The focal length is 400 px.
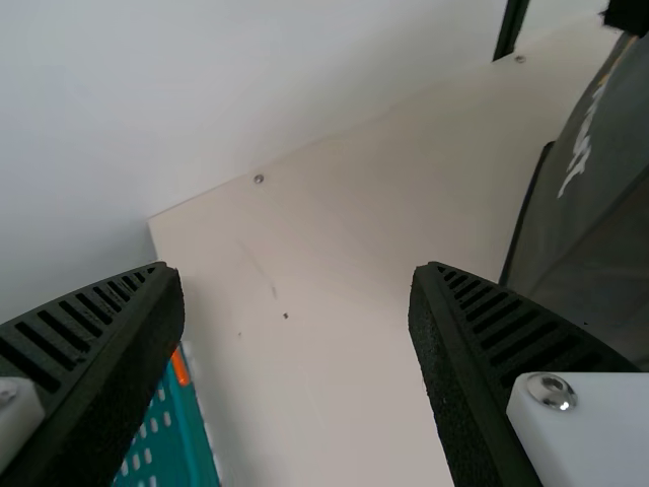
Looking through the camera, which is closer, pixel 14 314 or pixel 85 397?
pixel 85 397

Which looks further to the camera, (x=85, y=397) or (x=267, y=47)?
(x=267, y=47)

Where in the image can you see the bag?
(598, 222)

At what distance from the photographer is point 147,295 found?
0.101 metres

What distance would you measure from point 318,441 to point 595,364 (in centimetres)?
38.1

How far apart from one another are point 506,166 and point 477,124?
81 mm

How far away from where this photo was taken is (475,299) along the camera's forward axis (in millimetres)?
100

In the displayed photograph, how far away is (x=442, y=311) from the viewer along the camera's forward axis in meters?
0.097

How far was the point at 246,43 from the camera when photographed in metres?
0.426

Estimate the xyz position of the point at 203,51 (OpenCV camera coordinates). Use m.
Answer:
(-0.127, -0.196, 0.413)

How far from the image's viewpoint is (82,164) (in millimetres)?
457

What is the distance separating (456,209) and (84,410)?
487mm

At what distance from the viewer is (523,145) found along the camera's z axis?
53.1 cm

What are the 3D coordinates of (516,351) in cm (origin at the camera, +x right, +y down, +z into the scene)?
(4.0, 2.4, 8.2)

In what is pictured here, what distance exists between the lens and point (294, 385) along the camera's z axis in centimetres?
43.4

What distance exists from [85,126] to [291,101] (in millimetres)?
239

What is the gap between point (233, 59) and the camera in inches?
17.11
